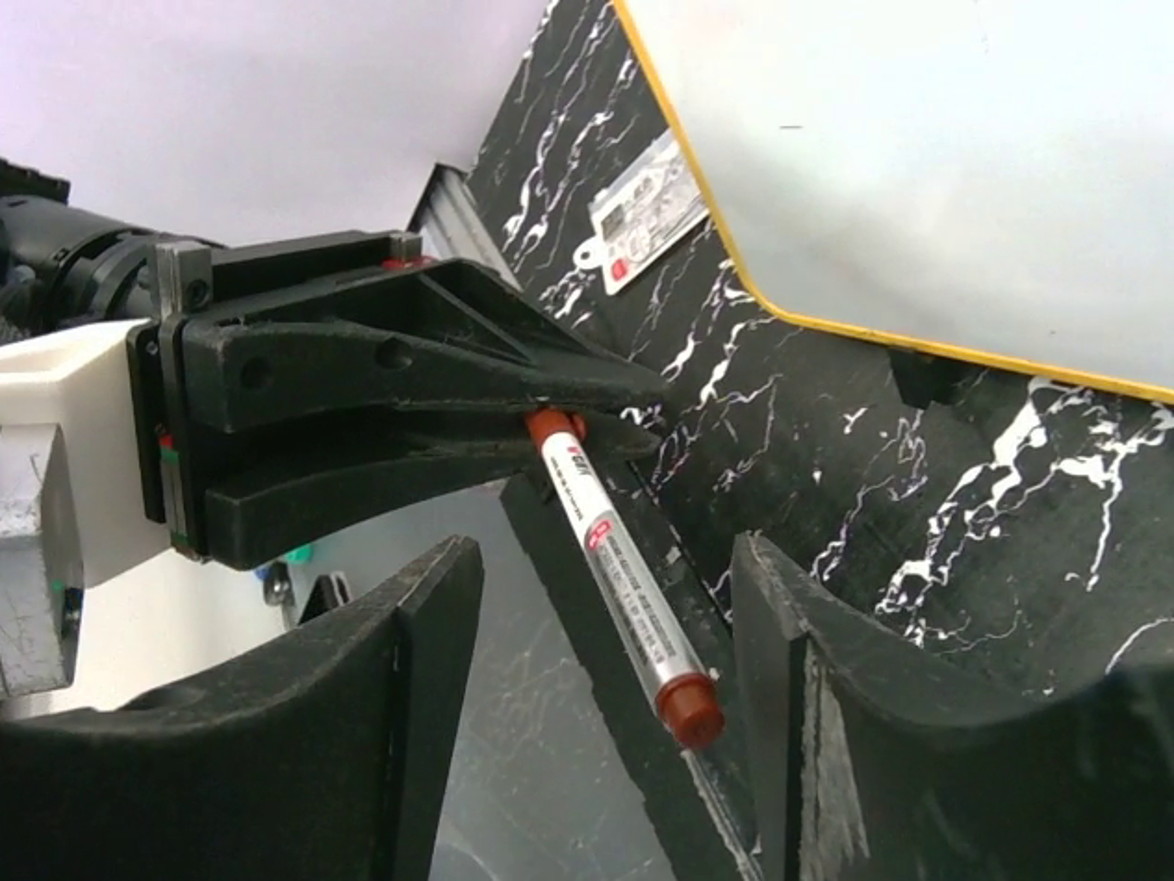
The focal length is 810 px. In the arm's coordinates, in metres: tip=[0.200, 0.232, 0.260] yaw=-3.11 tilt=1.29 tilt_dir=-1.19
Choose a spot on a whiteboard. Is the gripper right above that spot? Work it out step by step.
Whiteboard: at (1072, 190)
Where the gripper would land: (643, 552)
Gap right in the image ≈ 0.043 m
Gap up in the image ≈ 0.117 m
Image right, in the arm's axes = (cos(yaw), sin(yaw)) = (cos(-3.11), sin(-3.11)) = (-1.000, -0.032)
Image up, in the arm's axes = (-sin(yaw), cos(yaw)) = (0.032, -1.000)
Move = gap right × image right + gap up × image up = 0.043 × (-1.000, -0.032) + 0.117 × (0.032, -1.000) = (-0.039, -0.118) m
Target = tip + move = (0.200, 0.232) + (-0.039, -0.118) = (0.161, 0.114) m
Length of the move = √((-0.039)² + (-0.118)²) = 0.124 m
Lined up (within 0.02 m)? 0.124 ≥ 0.02, so no
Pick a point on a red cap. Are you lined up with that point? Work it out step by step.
Red cap: at (685, 700)
Where the gripper would land: (643, 552)
Gap right in the image ≈ 0.020 m
Gap up in the image ≈ -0.026 m
Image right, in the arm's axes = (cos(yaw), sin(yaw)) = (cos(-3.11), sin(-3.11)) = (-1.000, -0.032)
Image up, in the arm's axes = (-sin(yaw), cos(yaw)) = (0.032, -1.000)
Move = gap right × image right + gap up × image up = 0.020 × (-1.000, -0.032) + (-0.026) × (0.032, -1.000) = (-0.021, 0.025) m
Target = tip + move = (0.200, 0.232) + (-0.021, 0.025) = (0.179, 0.257) m
Length of the move = √((-0.021)² + 0.025²) = 0.033 m
Lined up (within 0.02 m)? 0.033 ≥ 0.02, so no
